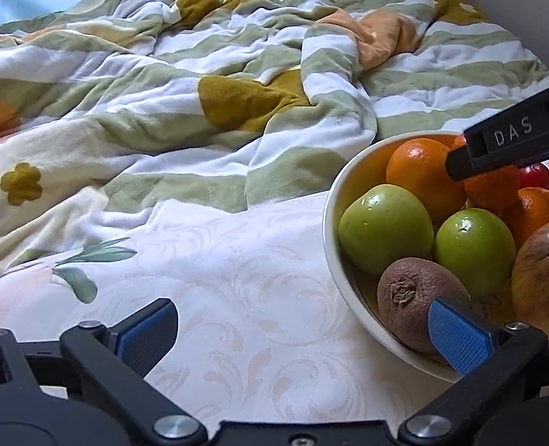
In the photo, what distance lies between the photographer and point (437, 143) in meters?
0.268

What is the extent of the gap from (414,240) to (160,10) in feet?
2.895

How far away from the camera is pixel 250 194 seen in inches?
20.37

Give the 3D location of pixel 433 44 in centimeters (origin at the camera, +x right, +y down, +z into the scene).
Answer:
(33.6, -38.1, 81.4)

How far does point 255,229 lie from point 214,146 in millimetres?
359

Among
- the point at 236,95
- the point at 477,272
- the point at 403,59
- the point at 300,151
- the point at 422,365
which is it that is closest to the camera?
the point at 422,365

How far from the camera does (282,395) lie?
21.8 centimetres

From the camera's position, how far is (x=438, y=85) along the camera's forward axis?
2.426 feet

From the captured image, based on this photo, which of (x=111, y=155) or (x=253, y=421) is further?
(x=111, y=155)

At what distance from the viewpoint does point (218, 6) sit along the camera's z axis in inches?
37.07

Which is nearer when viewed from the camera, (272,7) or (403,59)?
(403,59)

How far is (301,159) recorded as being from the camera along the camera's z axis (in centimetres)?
50.3

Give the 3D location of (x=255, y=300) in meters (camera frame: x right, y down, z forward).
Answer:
(-0.012, 0.047, 0.257)

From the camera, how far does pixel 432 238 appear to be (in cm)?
23.6

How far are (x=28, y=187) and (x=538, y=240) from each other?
23.68 inches

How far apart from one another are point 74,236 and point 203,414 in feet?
1.290

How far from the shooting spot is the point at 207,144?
62.9 centimetres

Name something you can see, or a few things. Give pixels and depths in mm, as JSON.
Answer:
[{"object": "cream fruit bowl", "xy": [341, 264], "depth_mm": 231}, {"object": "rumpled striped floral blanket", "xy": [131, 104], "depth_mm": 629}, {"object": "mandarin", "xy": [493, 187], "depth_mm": 235}, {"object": "brown kiwi", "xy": [412, 303], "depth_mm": 192}, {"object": "tablecloth", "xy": [246, 293], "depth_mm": 260}]
